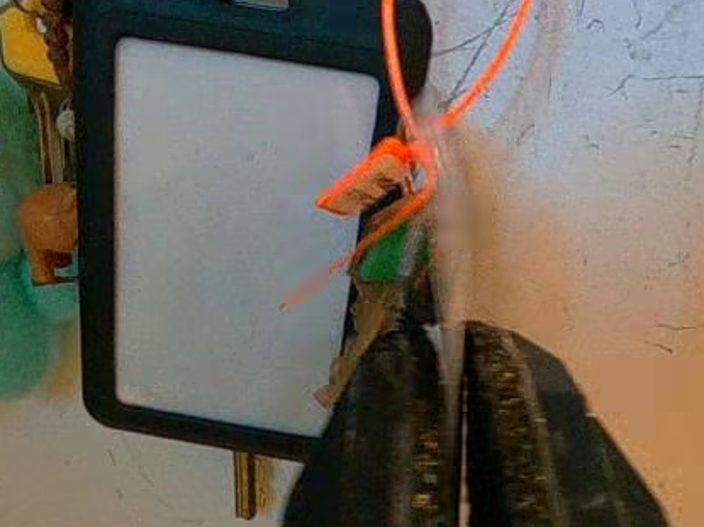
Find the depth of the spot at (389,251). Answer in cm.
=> 11.2
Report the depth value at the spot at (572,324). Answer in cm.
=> 12.5
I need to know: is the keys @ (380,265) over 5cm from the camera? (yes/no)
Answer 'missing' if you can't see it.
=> Yes.
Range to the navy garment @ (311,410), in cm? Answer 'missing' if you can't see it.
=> missing
